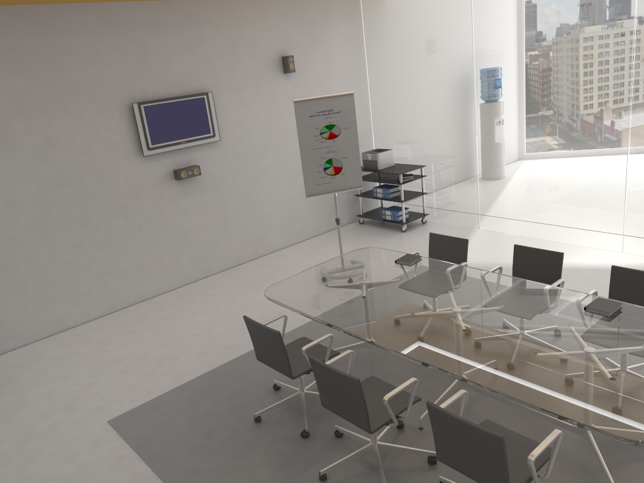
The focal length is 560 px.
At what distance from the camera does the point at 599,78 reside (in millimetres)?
5934

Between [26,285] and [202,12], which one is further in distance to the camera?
[202,12]

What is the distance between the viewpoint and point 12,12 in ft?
17.3

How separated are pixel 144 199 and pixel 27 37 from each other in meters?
1.98

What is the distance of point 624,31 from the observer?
5.62m

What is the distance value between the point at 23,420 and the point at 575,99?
6.25 metres

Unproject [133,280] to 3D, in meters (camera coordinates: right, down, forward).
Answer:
(-2.20, 0.46, 6.49)

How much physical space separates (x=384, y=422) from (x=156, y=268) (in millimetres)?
4219

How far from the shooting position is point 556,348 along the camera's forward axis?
321 centimetres

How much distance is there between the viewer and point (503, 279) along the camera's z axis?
4208 mm

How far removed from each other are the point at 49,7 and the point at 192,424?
13.9 ft

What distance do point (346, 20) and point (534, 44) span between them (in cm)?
279

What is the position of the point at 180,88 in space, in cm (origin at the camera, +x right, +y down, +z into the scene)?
(-165, -178, 649)

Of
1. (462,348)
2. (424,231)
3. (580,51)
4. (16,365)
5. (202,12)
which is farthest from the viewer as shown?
(424,231)

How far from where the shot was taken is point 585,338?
10.7ft

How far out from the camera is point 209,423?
4.13 m

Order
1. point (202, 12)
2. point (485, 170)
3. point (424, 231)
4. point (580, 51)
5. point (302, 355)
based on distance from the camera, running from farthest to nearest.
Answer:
point (424, 231)
point (485, 170)
point (202, 12)
point (580, 51)
point (302, 355)

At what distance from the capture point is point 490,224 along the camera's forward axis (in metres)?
7.50

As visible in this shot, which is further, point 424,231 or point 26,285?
point 424,231

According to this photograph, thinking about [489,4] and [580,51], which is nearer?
[580,51]

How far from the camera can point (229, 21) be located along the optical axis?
6.76 meters

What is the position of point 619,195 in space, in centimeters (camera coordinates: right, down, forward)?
(326, -50, 613)

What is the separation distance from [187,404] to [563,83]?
5.17m
